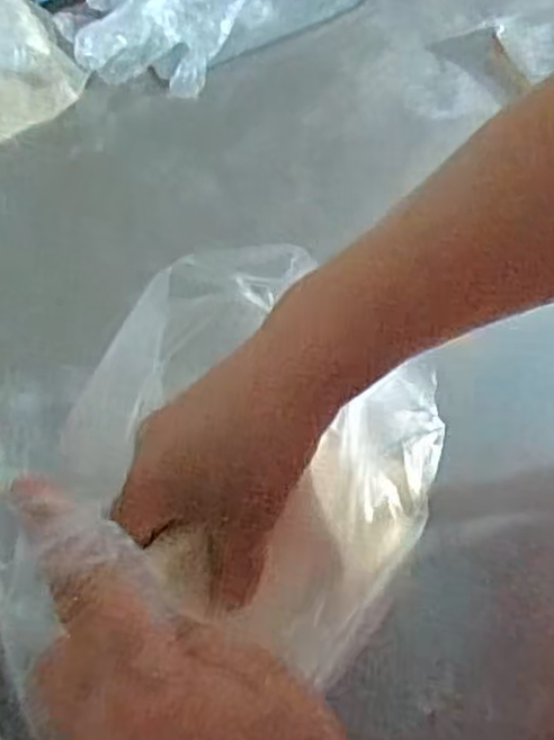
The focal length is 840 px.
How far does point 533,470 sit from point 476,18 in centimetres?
38.6

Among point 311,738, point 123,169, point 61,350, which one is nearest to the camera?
point 311,738

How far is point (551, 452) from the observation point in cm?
51.9

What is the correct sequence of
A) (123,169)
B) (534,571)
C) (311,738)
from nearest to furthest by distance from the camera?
(311,738)
(534,571)
(123,169)

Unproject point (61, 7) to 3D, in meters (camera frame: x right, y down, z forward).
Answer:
(-0.176, -0.295, 0.663)

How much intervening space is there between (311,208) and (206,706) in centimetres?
39.8

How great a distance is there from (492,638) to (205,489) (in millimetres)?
214

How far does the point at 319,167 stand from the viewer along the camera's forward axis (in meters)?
0.617

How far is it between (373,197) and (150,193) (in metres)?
0.166

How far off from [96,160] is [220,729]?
48.1 cm

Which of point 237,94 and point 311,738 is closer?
point 311,738

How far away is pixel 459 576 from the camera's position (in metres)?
0.489

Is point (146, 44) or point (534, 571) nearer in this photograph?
point (534, 571)

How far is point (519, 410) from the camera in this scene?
536 millimetres

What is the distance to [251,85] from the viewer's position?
0.664 m

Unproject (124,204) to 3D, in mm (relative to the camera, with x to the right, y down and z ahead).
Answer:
(-113, -123, 619)

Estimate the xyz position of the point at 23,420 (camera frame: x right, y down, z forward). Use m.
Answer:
(-0.161, 0.030, 0.552)

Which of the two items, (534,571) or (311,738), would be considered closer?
(311,738)

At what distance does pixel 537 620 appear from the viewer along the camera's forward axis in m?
0.477

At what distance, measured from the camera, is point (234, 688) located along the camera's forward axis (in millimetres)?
258

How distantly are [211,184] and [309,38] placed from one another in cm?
17.6

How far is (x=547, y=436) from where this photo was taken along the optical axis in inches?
20.66

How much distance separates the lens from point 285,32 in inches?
27.10
